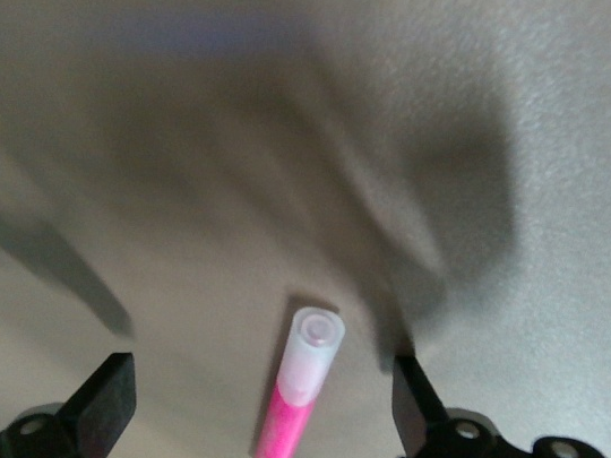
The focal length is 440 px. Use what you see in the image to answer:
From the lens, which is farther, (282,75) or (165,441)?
(165,441)

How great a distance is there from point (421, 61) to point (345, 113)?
0.02 meters

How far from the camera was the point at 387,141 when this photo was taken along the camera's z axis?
0.09 m

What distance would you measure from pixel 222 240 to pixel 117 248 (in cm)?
3.2

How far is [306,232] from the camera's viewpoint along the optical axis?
10.9 centimetres

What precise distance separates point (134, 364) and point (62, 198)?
0.222ft

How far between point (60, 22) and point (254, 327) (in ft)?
0.32

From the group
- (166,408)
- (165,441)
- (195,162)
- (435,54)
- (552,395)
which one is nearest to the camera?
(435,54)

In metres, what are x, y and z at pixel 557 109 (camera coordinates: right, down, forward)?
(0.046, -0.022, 0.081)

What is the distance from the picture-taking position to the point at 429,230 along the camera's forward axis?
0.343 feet

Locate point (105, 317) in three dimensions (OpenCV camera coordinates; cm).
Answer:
(-6.7, 3.0, 14.6)

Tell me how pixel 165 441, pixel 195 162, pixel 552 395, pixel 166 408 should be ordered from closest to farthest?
pixel 195 162
pixel 552 395
pixel 166 408
pixel 165 441

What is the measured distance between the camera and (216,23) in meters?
0.08

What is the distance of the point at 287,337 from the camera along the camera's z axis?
137mm

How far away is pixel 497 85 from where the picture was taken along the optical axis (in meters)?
0.08

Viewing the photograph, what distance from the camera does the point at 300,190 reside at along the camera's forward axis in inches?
3.97

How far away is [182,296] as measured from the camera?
0.13 m

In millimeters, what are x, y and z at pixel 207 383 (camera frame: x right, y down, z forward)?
(-38, 59, 168)

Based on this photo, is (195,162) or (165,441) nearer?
(195,162)

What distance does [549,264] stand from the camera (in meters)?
0.11

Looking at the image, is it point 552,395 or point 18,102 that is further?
point 552,395

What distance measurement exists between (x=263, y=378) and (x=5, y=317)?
0.312 ft
